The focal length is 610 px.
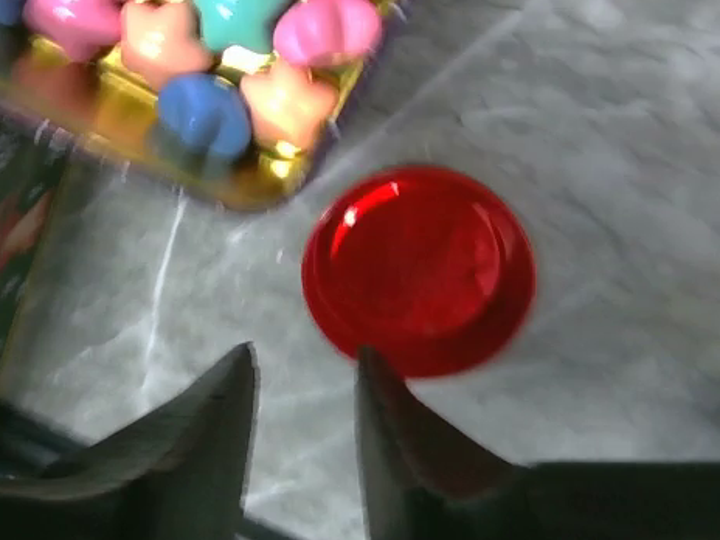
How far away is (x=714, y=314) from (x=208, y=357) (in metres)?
0.16

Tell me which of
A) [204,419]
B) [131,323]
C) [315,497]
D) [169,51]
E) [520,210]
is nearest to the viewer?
[204,419]

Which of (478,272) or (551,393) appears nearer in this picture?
(478,272)

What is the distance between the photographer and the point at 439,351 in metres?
0.19

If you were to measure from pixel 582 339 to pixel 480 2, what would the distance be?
0.336 feet

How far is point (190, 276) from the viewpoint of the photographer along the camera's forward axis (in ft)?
0.62

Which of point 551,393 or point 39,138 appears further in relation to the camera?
point 551,393

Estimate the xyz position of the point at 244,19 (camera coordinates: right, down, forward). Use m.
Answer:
(-0.027, -0.058, 0.140)

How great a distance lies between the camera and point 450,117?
164 millimetres

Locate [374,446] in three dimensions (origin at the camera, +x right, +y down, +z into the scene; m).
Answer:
(0.002, 0.026, 0.091)

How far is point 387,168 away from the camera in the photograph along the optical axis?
0.560ft

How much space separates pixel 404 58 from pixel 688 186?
0.08 meters

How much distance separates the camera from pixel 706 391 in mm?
196

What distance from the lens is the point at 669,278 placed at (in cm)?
18.0

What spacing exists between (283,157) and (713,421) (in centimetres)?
16.0

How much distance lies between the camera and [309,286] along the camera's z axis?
0.18 metres

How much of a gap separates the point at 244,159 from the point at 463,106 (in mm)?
59

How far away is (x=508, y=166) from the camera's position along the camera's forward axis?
16.8cm

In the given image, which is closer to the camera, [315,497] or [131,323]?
[131,323]

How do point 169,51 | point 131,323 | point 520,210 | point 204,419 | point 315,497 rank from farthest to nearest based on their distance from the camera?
point 315,497 → point 131,323 → point 520,210 → point 169,51 → point 204,419

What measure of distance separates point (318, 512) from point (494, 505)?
0.21 metres

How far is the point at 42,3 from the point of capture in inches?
5.50

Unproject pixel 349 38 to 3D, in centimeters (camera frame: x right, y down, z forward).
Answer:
(-0.2, -5.0, 13.4)
